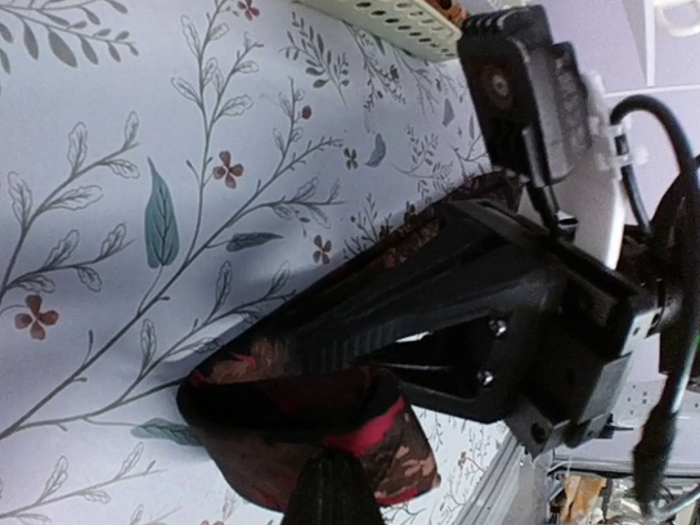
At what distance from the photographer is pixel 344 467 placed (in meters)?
0.09

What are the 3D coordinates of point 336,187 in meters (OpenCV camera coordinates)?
(-0.007, -0.037, 0.213)

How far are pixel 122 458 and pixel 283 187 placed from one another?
0.12m

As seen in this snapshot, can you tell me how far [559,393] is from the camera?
0.457 feet

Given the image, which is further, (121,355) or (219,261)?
(219,261)

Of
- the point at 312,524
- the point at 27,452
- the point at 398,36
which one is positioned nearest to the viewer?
the point at 312,524

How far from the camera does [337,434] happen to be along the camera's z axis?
0.09m

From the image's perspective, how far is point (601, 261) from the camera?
14.1 centimetres

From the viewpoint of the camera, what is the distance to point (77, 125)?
0.354 ft

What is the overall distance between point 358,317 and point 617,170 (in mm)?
99

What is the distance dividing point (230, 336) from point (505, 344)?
0.320 feet

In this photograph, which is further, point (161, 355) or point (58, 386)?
point (161, 355)

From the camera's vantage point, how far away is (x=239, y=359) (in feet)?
0.48

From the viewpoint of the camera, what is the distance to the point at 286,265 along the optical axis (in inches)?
7.17

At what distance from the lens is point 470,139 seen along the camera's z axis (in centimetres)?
38.6

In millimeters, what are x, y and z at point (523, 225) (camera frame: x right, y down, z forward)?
(69, -14, 166)

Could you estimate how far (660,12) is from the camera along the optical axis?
0.37m

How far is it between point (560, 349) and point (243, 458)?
0.11 meters

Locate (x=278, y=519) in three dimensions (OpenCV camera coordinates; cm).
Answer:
(-3.1, 11.4, 17.1)

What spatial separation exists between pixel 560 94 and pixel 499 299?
6.6 cm

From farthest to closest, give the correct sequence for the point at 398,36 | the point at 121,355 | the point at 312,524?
the point at 398,36
the point at 121,355
the point at 312,524

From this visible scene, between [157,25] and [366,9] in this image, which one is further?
[366,9]

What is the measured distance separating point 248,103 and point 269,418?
0.399ft
